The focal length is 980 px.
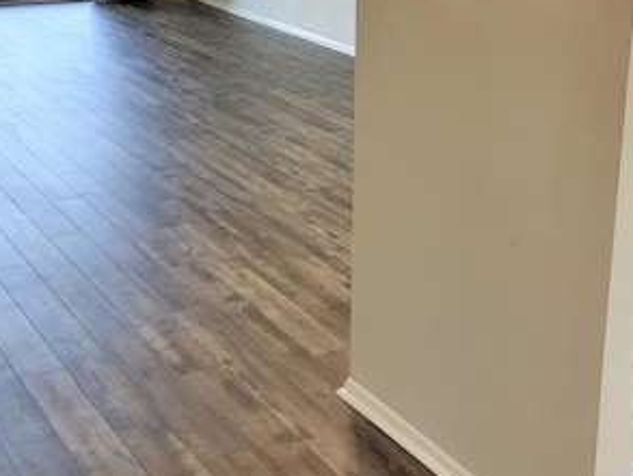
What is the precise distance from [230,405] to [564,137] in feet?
4.27

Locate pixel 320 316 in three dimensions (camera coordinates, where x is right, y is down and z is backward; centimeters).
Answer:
(2, 25, -318)

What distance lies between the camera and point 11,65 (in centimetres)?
638

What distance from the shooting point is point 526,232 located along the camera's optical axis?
1969mm

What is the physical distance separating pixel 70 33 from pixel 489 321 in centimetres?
594

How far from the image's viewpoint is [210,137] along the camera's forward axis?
501cm

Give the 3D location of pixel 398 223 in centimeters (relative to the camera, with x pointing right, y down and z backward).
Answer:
(20, -3, -238)

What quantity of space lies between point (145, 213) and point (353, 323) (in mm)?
1587

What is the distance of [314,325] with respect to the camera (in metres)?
3.13

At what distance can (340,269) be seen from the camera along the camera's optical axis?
3512 mm

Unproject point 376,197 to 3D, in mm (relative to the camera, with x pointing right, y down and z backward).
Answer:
(151, -99, -2438)

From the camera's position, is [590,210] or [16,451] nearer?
[590,210]

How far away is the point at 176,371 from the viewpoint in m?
2.89

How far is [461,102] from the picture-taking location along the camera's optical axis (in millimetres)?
2061

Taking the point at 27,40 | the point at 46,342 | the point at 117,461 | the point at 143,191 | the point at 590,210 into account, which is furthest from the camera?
the point at 27,40

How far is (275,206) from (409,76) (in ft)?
6.34

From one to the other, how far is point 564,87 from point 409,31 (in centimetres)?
51

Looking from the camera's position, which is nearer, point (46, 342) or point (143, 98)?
point (46, 342)

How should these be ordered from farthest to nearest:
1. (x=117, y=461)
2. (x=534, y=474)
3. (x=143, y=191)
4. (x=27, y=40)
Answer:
(x=27, y=40) > (x=143, y=191) > (x=117, y=461) > (x=534, y=474)

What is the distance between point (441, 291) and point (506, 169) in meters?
0.41

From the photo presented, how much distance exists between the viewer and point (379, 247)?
2.48 metres

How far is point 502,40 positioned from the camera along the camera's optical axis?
1904mm

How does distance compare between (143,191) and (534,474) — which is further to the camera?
(143,191)
